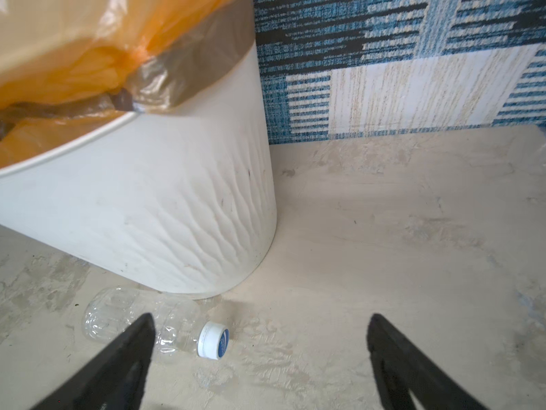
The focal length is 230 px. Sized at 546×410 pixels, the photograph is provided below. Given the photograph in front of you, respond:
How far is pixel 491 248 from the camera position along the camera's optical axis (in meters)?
0.281

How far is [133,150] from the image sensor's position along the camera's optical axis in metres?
0.108

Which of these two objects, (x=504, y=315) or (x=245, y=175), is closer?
(x=245, y=175)

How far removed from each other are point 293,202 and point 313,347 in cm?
18.2

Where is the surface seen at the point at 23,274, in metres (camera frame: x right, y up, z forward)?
(-0.416, -0.108, 0.363)

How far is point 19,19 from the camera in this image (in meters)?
0.062

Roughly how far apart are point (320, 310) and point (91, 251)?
0.757 ft

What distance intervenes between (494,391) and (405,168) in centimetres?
25.1

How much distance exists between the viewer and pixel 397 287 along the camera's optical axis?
27.3cm

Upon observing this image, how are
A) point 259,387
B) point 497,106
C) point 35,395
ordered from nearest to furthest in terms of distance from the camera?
point 259,387
point 35,395
point 497,106

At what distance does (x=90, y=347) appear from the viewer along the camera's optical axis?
0.285 m

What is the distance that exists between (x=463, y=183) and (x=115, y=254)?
1.373ft

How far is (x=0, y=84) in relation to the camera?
7.0cm

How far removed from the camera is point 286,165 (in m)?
0.400

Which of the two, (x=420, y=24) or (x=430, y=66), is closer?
(x=420, y=24)

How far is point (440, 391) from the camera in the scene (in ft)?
0.208

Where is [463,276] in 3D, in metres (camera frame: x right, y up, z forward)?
(0.212, -0.075, 0.269)

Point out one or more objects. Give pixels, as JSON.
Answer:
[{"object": "clear white-capped bottle", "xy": [117, 313]}]
